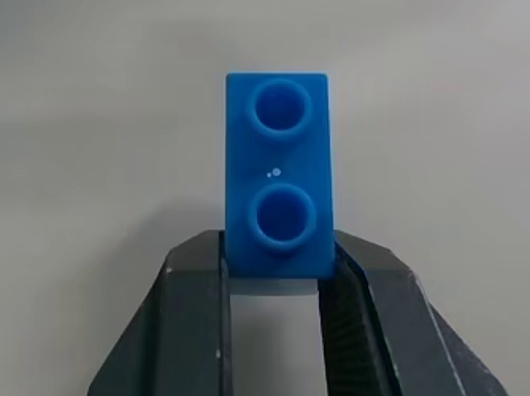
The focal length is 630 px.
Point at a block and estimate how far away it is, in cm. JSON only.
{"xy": [280, 211], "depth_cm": 8.6}
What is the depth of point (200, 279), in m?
0.08
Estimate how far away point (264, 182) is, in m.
0.09
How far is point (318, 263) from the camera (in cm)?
8.6
